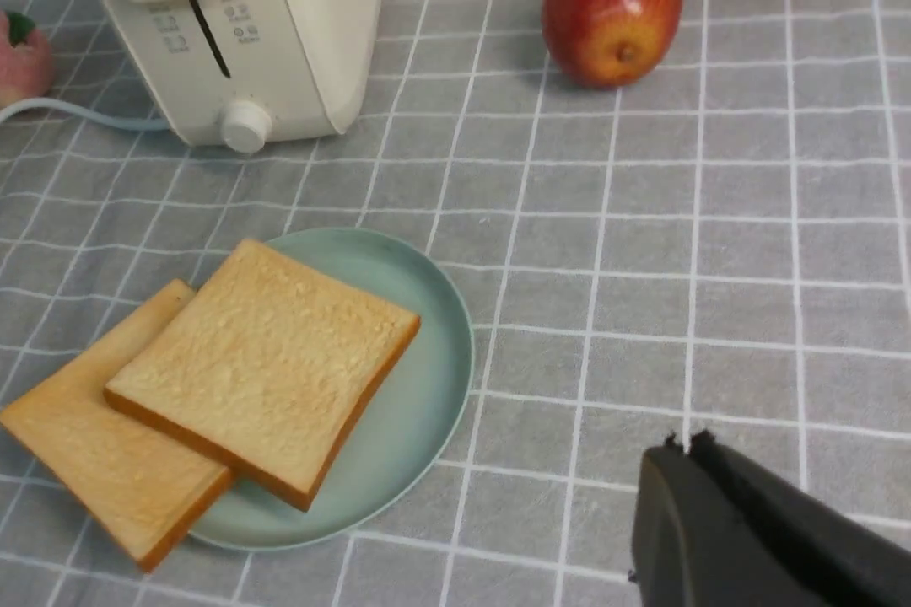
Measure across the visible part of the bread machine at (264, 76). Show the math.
True size ≈ 13.8 cm
Endpoints: (141, 76), (368, 76)
Size in the image = 368 - 141 = 227 px
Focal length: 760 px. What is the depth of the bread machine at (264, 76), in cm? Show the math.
Depth = focal length × true size / size in the image = 760 × 13.8 / 227 = 46.2 cm
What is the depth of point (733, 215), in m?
0.40
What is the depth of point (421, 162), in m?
0.48
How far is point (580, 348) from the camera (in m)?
0.38
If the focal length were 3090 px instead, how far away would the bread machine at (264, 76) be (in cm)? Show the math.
Depth = focal length × true size / size in the image = 3090 × 13.8 / 227 = 187.9 cm
